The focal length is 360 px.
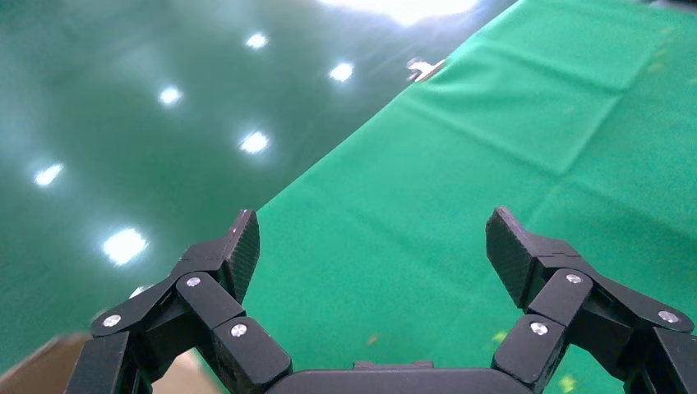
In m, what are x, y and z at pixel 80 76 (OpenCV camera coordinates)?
(-0.536, -0.249, 0.705)

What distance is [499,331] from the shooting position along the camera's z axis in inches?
16.53

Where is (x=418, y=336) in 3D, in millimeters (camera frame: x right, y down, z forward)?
(82, 159, 419)

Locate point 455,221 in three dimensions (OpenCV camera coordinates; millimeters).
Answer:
(151, 28, 506)

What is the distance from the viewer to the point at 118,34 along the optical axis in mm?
781

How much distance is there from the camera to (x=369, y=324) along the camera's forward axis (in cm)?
42.8

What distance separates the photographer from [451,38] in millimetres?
757

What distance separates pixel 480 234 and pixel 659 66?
0.554 metres

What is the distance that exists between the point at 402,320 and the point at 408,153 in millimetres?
267

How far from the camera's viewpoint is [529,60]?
2.337 feet

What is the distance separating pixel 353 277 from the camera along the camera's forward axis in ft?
1.514

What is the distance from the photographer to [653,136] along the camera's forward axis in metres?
0.589

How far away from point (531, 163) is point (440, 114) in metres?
0.170

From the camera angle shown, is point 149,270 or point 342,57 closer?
point 149,270

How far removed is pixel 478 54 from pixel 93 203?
29.22 inches

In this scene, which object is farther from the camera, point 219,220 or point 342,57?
point 342,57

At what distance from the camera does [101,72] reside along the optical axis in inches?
27.96

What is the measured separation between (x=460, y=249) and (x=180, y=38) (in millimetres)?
725

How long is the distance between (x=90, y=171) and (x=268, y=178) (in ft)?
0.969

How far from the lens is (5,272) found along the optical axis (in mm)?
487

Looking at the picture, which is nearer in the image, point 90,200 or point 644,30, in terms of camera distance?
point 90,200
